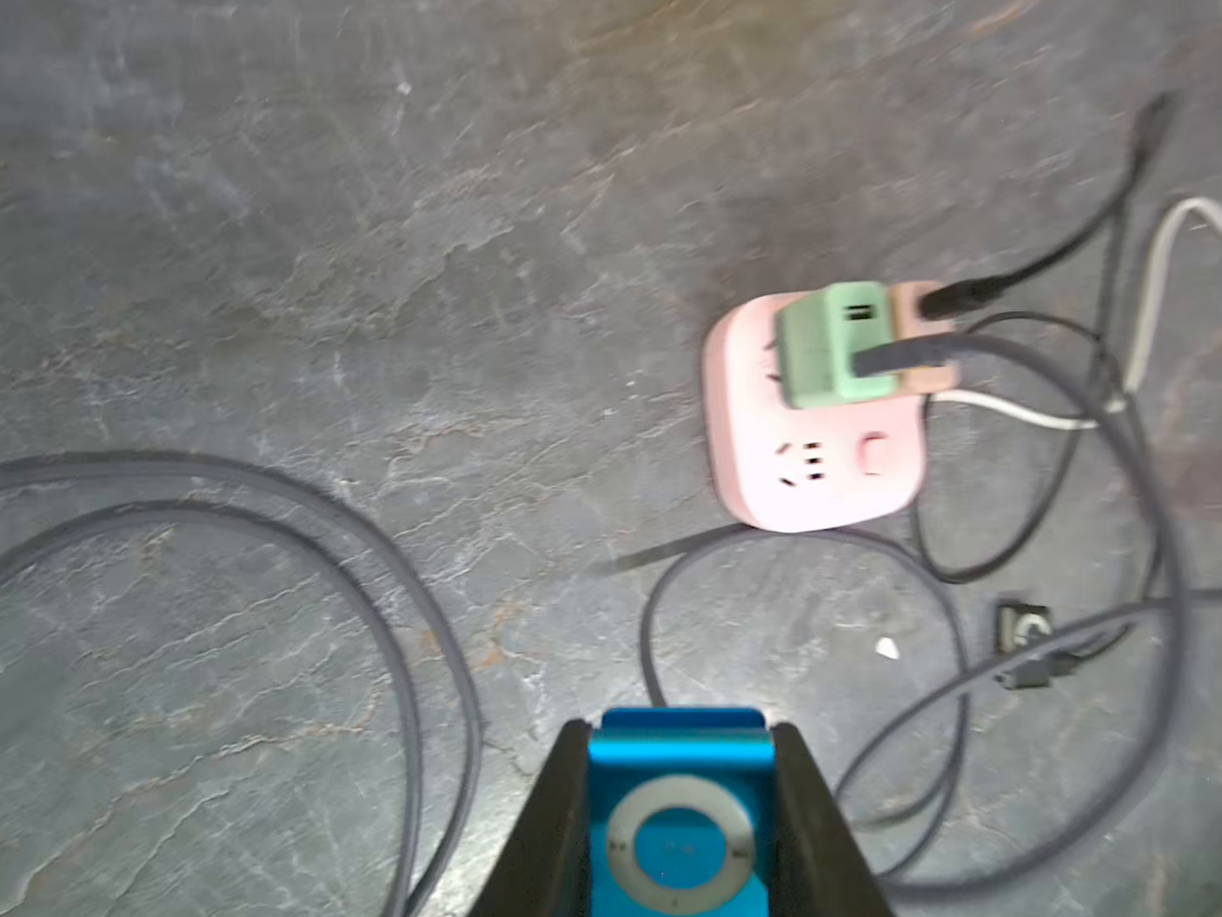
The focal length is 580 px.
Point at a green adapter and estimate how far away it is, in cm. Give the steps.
Pixel: (833, 322)
Opposite edges: (778, 351), (892, 337)
Size in the image = √((892 - 778)² + (351 - 337)²) = 115 px
Physical size ≈ 4.5 cm
Distance = focal length × physical size / size in the image = 580 × 4.5 / 115 = 22.7 cm
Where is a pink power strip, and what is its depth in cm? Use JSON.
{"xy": [828, 467], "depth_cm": 25.9}
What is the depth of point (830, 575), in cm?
29.0
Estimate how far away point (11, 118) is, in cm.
19.2
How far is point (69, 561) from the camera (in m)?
0.190
